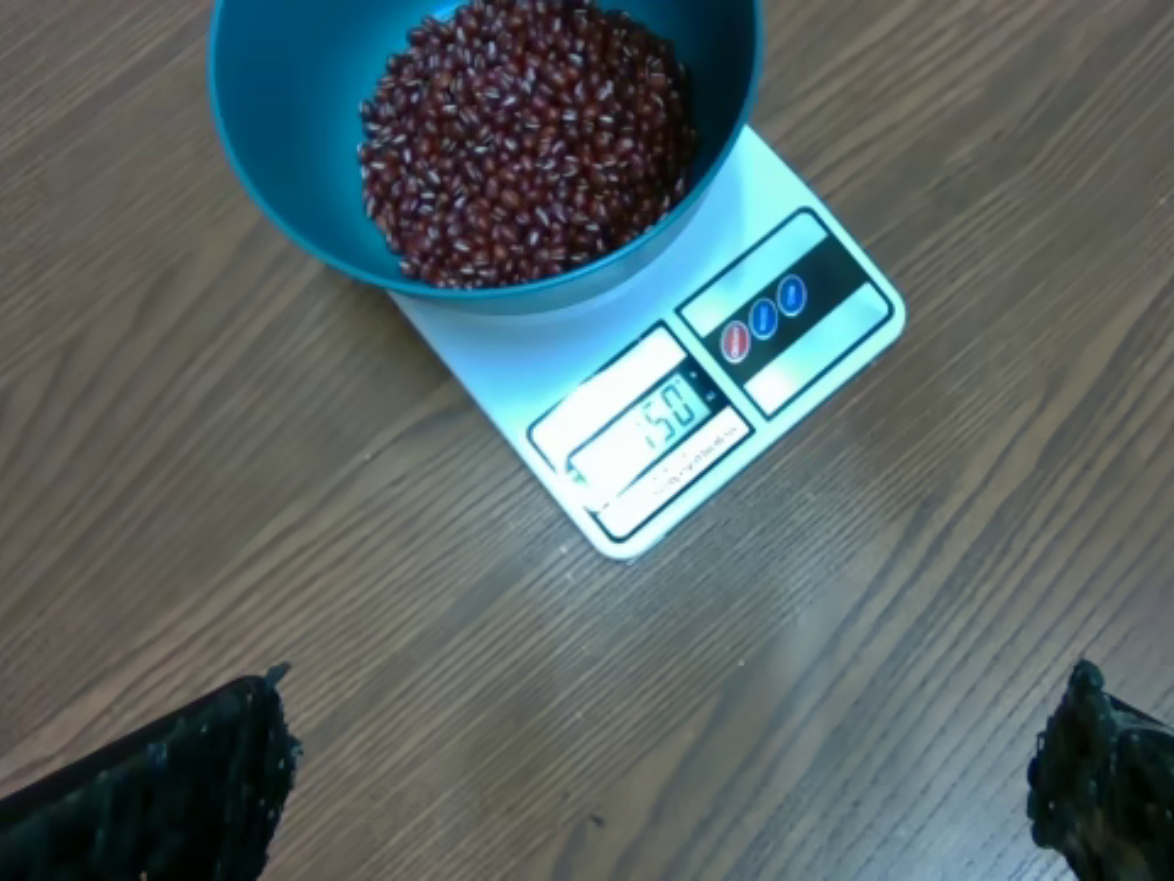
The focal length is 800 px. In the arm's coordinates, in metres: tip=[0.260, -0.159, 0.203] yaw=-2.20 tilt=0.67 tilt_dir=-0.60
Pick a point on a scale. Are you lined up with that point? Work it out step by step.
Scale: at (725, 368)
Going straight down, the gripper lands at: (685, 649)
Offset right in the picture: about 0.015 m
Offset up in the picture: about 0.104 m
Picture right, in the arm's axes = (cos(yaw), sin(yaw)) = (cos(-2.20), sin(-2.20)) = (-0.589, -0.808)
Picture up, in the arm's axes = (-sin(yaw), cos(yaw)) = (0.808, -0.589)
Move = offset right * picture right + offset up * picture up = 0.015 * (-0.589, -0.808) + 0.104 * (0.808, -0.589) = (0.075, -0.073) m
Target = tip + move = (0.260, -0.159) + (0.075, -0.073) = (0.335, -0.232) m
Distance to move = sqrt(0.075^2 + (-0.073)^2) = 0.105 m
Lined up (within 0.02 m)? 0.105 >= 0.02, so no
